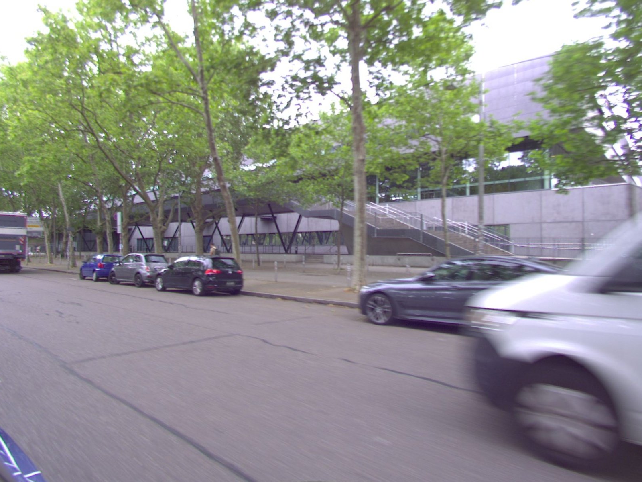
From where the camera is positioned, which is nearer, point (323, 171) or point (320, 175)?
point (323, 171)

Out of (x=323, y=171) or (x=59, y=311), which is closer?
(x=59, y=311)

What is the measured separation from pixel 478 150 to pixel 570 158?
6.82 meters

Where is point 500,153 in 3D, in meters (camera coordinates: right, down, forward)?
(9.97, -4.70, 22.31)

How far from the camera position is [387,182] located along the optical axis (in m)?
20.2

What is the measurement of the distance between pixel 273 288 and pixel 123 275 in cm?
728

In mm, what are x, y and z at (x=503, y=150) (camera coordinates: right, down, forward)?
(9184, -4429, 20250)

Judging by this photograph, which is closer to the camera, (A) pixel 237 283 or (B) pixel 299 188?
(A) pixel 237 283

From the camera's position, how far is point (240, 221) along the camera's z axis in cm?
5914

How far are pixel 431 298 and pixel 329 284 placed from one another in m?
9.33

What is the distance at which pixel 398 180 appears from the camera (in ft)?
79.4

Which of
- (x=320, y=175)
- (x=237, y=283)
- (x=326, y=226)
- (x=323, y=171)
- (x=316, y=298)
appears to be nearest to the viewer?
(x=316, y=298)

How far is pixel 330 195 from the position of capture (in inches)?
1075

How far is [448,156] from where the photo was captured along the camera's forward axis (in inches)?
823

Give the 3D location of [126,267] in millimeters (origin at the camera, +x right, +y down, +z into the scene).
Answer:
(-8727, 1158, 17877)

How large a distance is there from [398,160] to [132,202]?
112 ft

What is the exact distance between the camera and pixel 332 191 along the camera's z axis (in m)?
24.3

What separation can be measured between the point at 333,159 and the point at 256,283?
291 inches

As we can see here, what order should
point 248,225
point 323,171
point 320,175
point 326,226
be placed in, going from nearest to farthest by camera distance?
point 323,171 → point 320,175 → point 326,226 → point 248,225

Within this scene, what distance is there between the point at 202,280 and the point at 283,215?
39741 mm

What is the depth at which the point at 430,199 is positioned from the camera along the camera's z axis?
39.3 metres

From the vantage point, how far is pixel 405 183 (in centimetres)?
2066

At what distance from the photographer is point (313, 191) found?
87.9 feet
